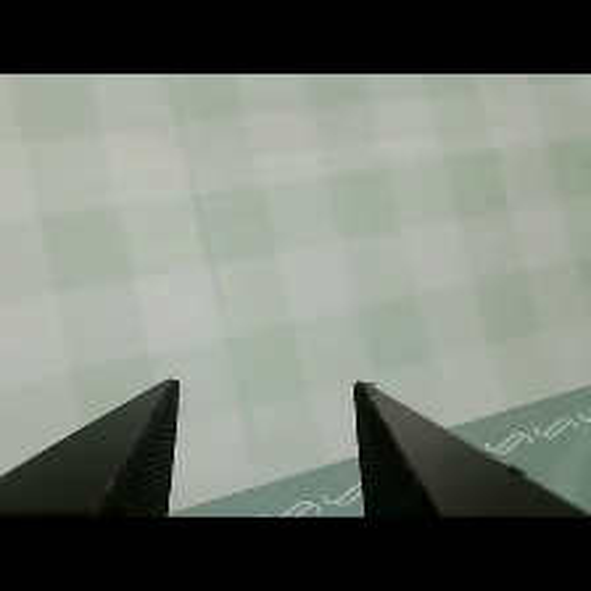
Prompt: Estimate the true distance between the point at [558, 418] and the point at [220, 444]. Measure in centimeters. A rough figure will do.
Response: 21 cm

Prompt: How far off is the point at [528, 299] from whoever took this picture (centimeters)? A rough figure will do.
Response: 39 cm

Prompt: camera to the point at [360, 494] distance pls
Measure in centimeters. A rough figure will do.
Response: 34 cm

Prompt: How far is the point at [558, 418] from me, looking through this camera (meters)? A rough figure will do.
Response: 0.39 m

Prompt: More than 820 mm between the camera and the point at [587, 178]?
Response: nope

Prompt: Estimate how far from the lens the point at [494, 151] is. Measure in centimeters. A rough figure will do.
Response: 40 cm

